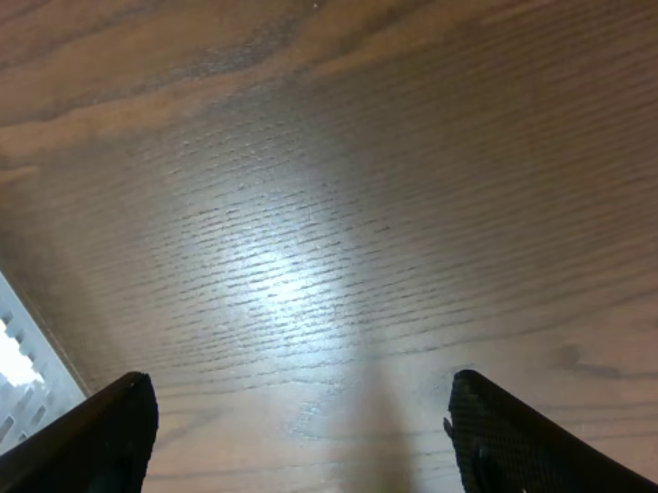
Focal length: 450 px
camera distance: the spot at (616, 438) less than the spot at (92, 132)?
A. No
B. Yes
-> A
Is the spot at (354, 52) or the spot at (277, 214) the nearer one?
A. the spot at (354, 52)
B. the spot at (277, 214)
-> A
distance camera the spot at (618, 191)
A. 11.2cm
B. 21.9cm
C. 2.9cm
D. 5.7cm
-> B
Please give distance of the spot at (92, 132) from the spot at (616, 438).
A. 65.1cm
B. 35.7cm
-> B
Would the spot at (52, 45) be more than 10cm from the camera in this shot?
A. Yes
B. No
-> A
